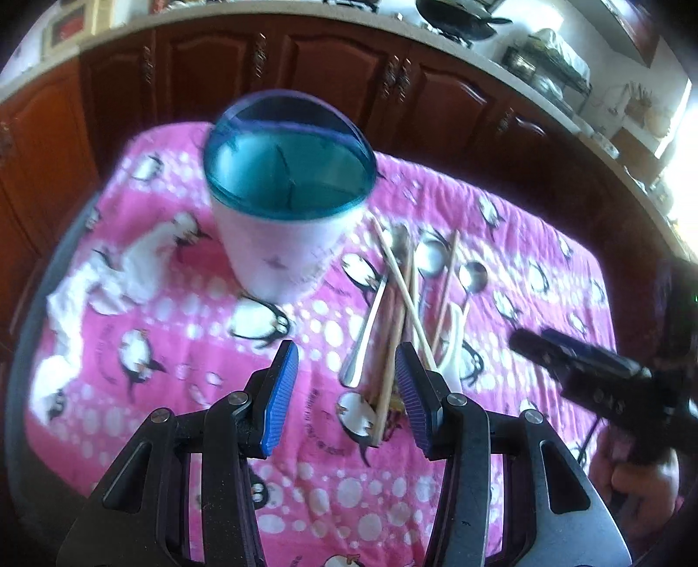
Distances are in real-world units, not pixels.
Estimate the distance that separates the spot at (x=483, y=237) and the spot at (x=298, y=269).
~28 cm
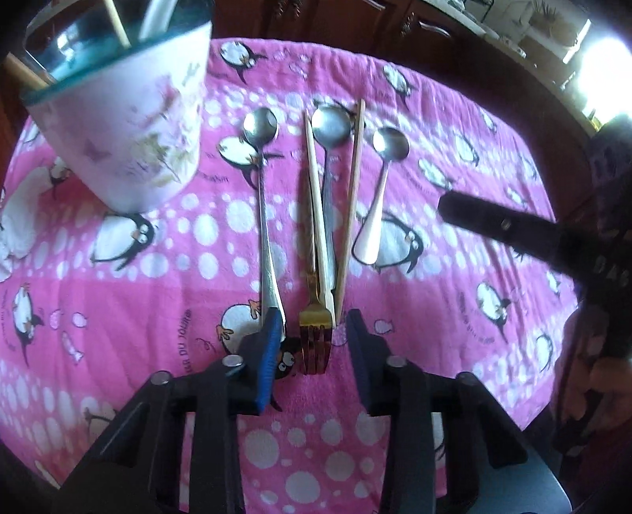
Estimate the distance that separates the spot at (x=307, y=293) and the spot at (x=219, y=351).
~6 cm
